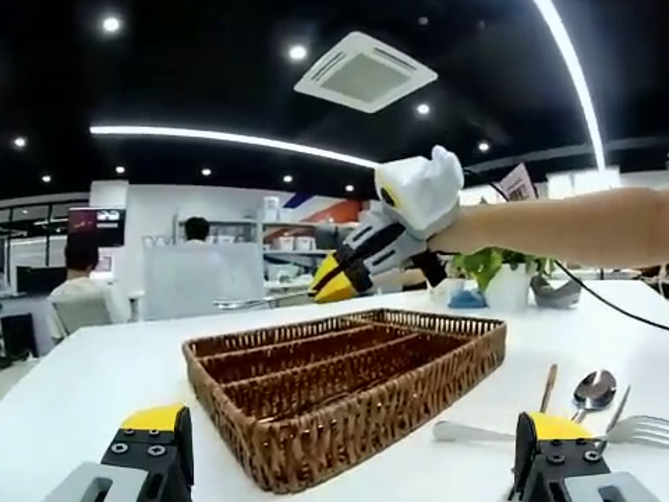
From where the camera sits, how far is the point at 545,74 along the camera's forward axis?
68.75 inches

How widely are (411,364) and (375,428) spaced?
17.0 cm

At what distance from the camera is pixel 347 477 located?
0.129 metres

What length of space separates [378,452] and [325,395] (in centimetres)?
8.9

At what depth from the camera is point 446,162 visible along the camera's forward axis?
236 millimetres

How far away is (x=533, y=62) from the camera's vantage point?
1.661 metres

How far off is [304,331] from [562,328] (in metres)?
0.458

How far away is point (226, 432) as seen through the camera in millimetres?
164

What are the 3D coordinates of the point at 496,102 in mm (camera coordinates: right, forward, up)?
(1591, 2361, 1530)

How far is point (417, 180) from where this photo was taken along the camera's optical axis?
0.248m

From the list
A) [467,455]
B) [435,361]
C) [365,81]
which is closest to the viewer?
[467,455]

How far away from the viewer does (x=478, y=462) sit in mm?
126

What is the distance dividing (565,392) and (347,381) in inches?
8.45

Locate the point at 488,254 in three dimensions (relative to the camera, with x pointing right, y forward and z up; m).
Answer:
(0.395, 0.685, -0.005)

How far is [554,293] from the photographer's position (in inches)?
23.71

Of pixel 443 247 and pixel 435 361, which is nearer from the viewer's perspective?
pixel 435 361

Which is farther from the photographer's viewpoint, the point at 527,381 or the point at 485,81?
the point at 485,81

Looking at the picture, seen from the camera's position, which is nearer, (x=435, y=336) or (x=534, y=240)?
(x=534, y=240)

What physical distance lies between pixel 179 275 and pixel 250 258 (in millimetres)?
273

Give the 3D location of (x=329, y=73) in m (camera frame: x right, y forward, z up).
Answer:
(-0.060, 1.927, 1.338)

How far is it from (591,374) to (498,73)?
2.692m

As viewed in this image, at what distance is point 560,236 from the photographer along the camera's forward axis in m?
0.241

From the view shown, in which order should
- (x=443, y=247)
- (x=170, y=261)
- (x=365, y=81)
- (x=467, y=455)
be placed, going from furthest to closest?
(x=365, y=81)
(x=170, y=261)
(x=443, y=247)
(x=467, y=455)
